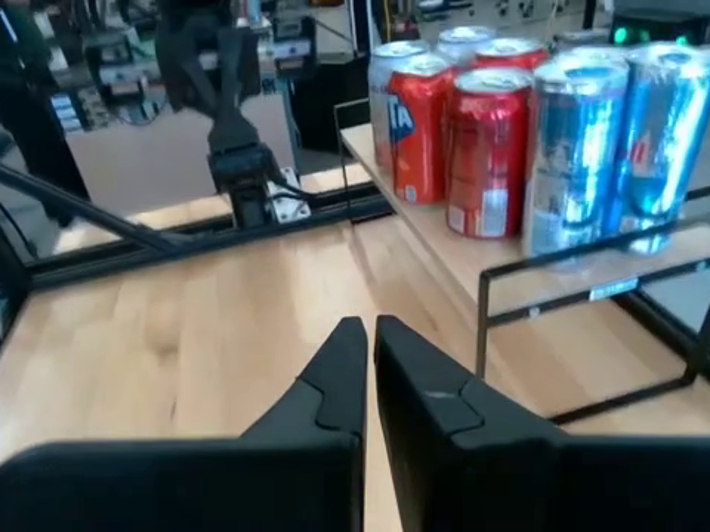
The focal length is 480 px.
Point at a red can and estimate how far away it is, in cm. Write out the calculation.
Location: (420, 82)
Edge pixels: (420, 56), (420, 203)
Size in pixels = 203 − 56 = 147 px
True size ≈ 12.6 cm
Distance = focal length × true size / size in pixels = 480 × 12.6 / 147 = 41.1 cm
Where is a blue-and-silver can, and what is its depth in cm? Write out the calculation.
Location: (579, 95)
Edge pixels: (563, 248), (582, 56)
Size in pixels = √((582 − 563)² + (248 − 56)²) = 193 px
True size ≈ 12.2 cm
Distance = focal length × true size / size in pixels = 480 × 12.2 / 193 = 30.3 cm
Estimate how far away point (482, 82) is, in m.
0.337
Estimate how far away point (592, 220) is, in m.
0.324
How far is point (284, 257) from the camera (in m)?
0.688
